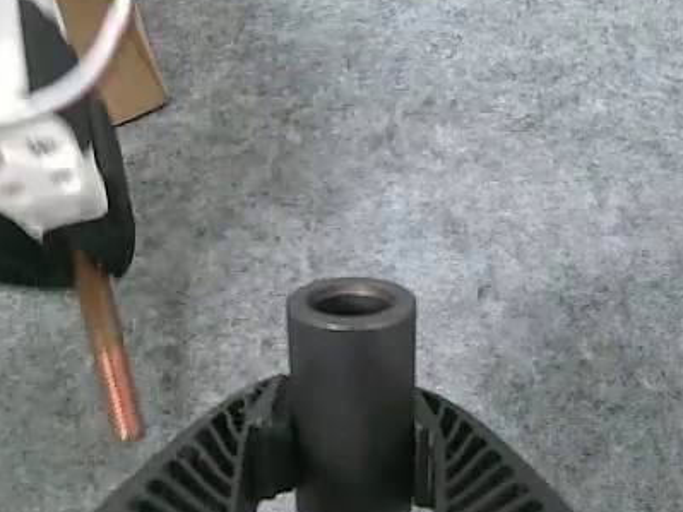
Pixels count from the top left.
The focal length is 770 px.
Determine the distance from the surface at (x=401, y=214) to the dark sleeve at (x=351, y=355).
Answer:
~6.2 inches
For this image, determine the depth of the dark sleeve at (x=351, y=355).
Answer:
~4.4 inches
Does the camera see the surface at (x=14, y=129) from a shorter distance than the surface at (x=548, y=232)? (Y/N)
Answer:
Y
